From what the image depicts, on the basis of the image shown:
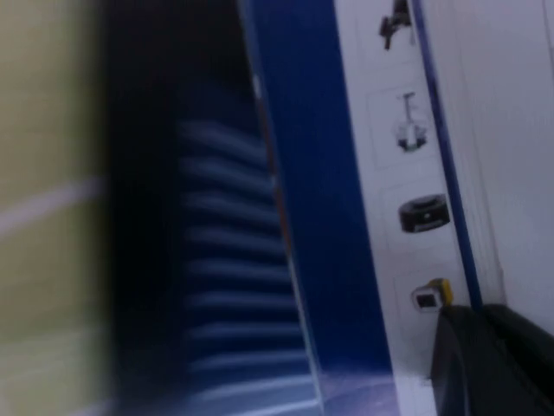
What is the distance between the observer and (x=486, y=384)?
8.0 centimetres

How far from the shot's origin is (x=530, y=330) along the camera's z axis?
0.320 feet

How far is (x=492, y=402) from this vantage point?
75mm

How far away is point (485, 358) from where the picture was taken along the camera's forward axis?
87 mm

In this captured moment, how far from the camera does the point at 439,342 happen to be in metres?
0.111

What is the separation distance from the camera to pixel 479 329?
0.098 metres
